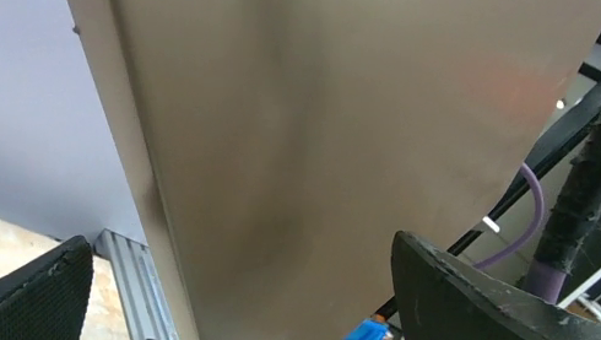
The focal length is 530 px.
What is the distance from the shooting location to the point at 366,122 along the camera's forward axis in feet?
0.469

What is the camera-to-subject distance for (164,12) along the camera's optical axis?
0.080m

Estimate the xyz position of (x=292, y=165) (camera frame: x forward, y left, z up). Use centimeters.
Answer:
(12.9, 0.2, 0.1)

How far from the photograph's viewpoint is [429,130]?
6.85 inches

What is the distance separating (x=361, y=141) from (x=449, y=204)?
4.04 inches

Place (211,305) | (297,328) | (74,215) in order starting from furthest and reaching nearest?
(74,215), (297,328), (211,305)

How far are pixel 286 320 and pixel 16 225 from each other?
58.7cm

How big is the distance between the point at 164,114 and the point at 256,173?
3.4cm

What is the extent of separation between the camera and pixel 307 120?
0.123m

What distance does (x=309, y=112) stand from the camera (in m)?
0.122

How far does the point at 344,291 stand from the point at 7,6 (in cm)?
54.4

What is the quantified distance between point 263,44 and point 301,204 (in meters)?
0.055

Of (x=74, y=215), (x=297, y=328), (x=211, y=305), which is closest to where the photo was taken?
(x=211, y=305)

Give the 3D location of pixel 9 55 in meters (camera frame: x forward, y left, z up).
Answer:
(0.589, 0.343, 0.135)

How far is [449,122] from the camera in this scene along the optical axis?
0.595 feet

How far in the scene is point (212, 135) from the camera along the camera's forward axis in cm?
10.2

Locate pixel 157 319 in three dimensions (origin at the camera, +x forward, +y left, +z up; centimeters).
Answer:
(72.5, 20.2, -21.1)

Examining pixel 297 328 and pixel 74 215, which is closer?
pixel 297 328

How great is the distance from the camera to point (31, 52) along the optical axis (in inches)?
23.64

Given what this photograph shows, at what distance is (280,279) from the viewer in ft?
0.534

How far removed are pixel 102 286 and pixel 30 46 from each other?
1.058 ft

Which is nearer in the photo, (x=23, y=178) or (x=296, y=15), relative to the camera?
(x=296, y=15)

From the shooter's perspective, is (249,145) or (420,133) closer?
(249,145)
